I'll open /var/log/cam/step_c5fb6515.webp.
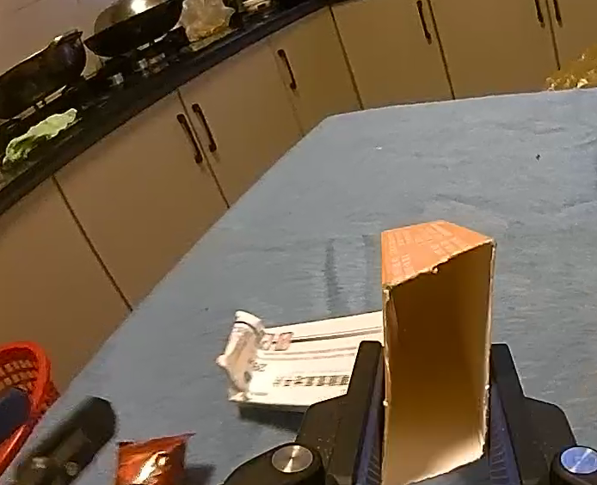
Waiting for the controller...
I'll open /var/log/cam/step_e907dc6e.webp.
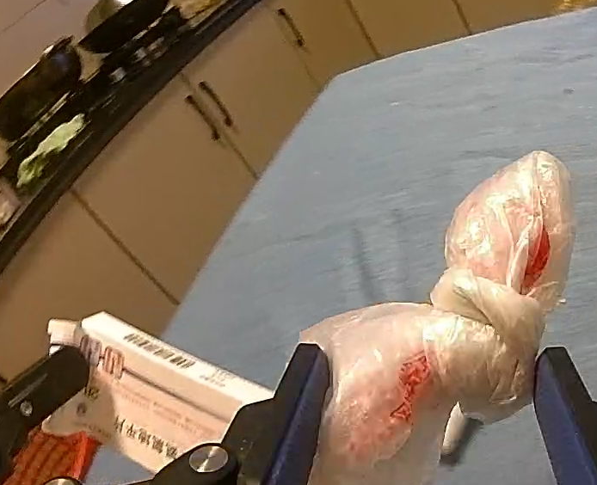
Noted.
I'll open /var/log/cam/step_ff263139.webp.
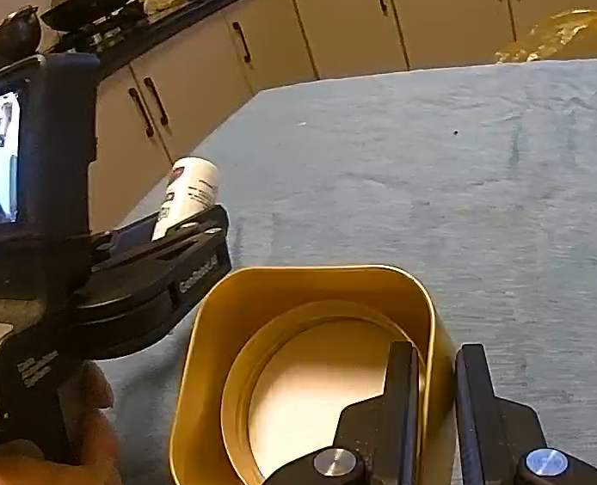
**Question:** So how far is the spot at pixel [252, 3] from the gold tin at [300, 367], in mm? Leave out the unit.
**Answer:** 1588

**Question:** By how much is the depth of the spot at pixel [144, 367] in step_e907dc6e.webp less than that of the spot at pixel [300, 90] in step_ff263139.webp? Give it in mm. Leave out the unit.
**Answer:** 398

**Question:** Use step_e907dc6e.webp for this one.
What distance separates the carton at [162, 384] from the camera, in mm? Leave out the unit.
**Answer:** 203

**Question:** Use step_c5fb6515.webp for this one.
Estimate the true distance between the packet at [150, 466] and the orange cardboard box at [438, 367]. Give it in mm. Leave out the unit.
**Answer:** 186

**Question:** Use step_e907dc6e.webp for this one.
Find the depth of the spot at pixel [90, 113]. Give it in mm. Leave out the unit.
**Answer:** 1132

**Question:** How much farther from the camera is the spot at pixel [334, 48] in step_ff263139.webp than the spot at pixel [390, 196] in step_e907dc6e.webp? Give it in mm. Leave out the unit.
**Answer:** 1366

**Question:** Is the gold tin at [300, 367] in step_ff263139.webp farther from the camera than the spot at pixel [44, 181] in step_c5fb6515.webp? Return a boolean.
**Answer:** false

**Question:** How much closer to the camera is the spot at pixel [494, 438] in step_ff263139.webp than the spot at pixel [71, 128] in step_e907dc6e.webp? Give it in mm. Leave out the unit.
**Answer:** 976

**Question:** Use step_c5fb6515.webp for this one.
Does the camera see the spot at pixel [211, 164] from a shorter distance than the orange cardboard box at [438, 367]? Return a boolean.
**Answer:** false

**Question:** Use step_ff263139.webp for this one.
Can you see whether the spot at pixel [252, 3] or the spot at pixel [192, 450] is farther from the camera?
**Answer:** spot at pixel [252, 3]

